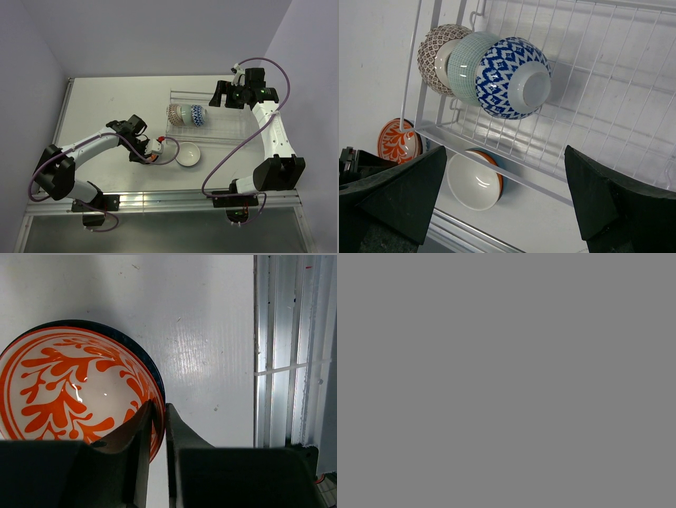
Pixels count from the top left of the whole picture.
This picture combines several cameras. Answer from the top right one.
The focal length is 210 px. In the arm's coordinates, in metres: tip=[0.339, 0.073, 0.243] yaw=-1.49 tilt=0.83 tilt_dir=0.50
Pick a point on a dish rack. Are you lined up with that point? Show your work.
Dish rack: at (591, 105)
Where the gripper would land if it went straight down: (564, 120)
Error right in the image ≈ 0.043 m
Error up in the image ≈ 0.027 m
Image right, in the arm's axes = (cos(yaw), sin(yaw)) = (cos(-1.49), sin(-1.49)) = (0.081, -0.997)
Image up, in the arm's axes = (-sin(yaw), cos(yaw)) = (0.997, 0.081)
Move = error right · image right + error up · image up = 0.043 · (0.081, -0.997) + 0.027 · (0.997, 0.081) = (0.030, -0.041) m
Goal = tip + move = (0.339, 0.073) + (0.030, -0.041) = (0.369, 0.032) m
Distance to move = √(0.030² + (-0.041)²) = 0.051 m
Lined up (within 0.02 m)? 0.051 ≥ 0.02, so no
